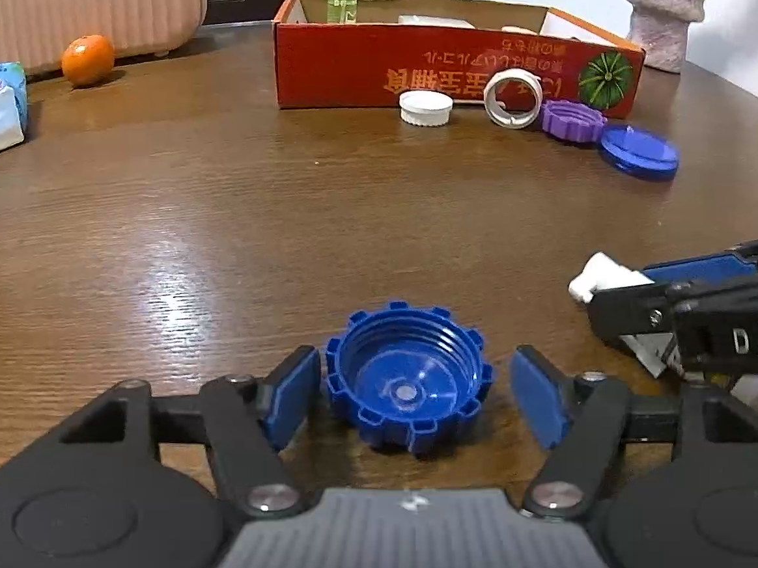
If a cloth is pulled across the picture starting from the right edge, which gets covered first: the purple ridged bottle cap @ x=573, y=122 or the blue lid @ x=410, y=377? the purple ridged bottle cap
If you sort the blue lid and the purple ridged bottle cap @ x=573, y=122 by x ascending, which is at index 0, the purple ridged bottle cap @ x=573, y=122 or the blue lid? the blue lid
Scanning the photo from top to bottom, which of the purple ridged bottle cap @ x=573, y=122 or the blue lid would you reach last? the blue lid
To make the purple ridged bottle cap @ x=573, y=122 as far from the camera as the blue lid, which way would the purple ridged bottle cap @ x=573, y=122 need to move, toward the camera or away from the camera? toward the camera
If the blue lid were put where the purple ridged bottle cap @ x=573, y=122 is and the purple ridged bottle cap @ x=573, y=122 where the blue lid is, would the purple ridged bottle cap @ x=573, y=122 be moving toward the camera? yes
